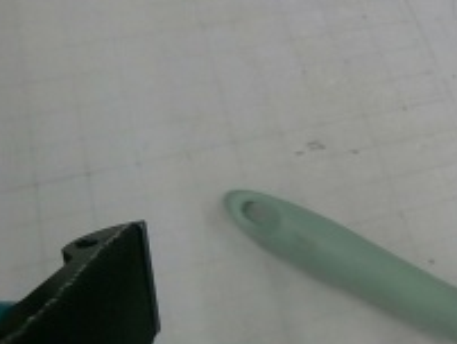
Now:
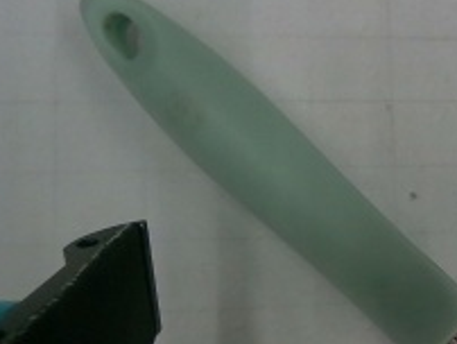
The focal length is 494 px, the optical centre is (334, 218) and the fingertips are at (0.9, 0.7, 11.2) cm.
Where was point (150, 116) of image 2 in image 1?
[273, 253]
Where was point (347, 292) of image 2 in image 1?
[414, 323]
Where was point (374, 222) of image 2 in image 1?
[418, 277]
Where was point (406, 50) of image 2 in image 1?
[400, 182]
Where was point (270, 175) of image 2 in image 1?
[355, 265]
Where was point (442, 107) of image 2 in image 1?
[430, 207]
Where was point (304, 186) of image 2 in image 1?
[378, 266]
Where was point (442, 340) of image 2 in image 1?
out of view
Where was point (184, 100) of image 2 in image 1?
[303, 236]
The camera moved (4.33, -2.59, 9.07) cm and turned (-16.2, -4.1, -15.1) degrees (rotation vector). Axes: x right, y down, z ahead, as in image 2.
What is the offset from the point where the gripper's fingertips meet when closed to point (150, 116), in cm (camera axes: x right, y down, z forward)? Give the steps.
Same point in image 1: (273, 253)
Lens distortion: small
Without the rotation = (273, 253) rotated by (16.2, 4.1, 15.1) degrees = (319, 101)
Shift in x = 319 - 150 = 169 px
Pixels from centre = 319 - 334 = -15 px
Depth = (focal length × move right - pixels from centre × move ahead) / shift = (494 × 4.33 - (-15) × 9.07) / 169 = (2139.02 - (-136.05)) / 169 = 2275.07 / 169 = 13.5 cm
Right of the camera = (x - centre x) × depth / focal length = (150 - 334) × 13.5 / 494 = -5.0 cm
Down from the camera = (y - centre y) × depth / focal length = (116 - 218) × 13.5 / 494 = -2.8 cm
Offset = (right, down, depth) - fingertips = (-5.0, -2.8, 13.5) - (0.9, 0.7, 11.2) = (-5.9, -3.5, 2.3) cm
Between the fingers? no
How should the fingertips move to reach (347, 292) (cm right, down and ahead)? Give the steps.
Same point in image 1: (414, 323)
Lens distortion: small
Without the rotation = (414, 323) rotated by (16.2, 4.1, 15.1) degrees = (436, 205)
Shift in x = 436 - 347 = 89 px
Pixels from centre = 436 - 334 = 102 px
Depth = (focal length × move right - pixels from centre × move ahead) / shift = (494 × 4.33 - 102 × 9.07) / 89 = (2139.02 - 925.14) / 89 = 1213.88 / 89 = 13.6 cm
Right of the camera = (x - centre x) × depth / focal length = (347 - 334) × 13.6 / 494 = 0.4 cm
Down from the camera = (y - centre y) × depth / focal length = (292 - 218) × 13.6 / 494 = 2.0 cm
Offset = (right, down, depth) - fingertips = (0.4, 2.0, 13.6) - (0.9, 0.7, 11.2) = (-0.5, 1.3, 2.4) cm
Between the fingers? no
